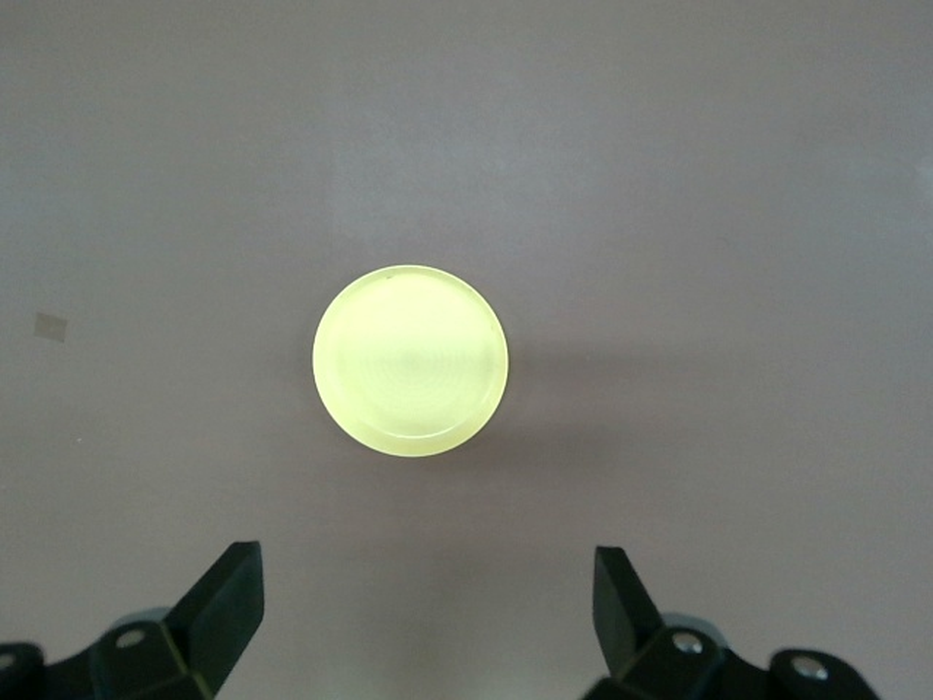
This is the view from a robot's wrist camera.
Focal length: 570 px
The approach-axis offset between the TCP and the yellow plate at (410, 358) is 392 mm.
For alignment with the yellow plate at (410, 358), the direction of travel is left.
